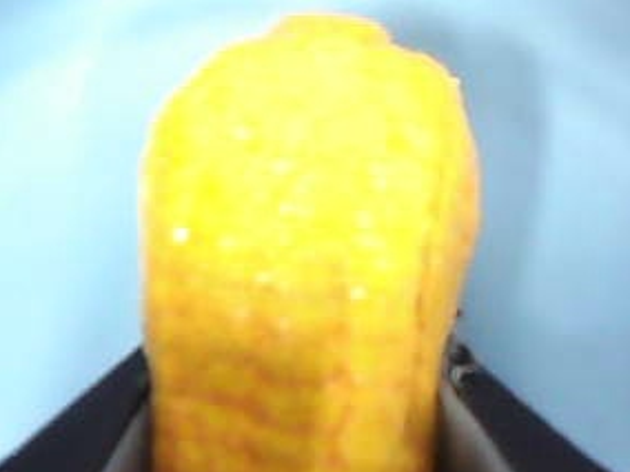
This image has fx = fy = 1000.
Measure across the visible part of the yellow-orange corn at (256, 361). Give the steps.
True size ≈ 3.3 cm
Endpoints: (147, 361), (442, 361)
Size in pixels = 442 − 147 = 295 px
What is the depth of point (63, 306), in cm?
15.4
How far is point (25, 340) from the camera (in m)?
0.15
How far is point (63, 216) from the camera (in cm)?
15.7
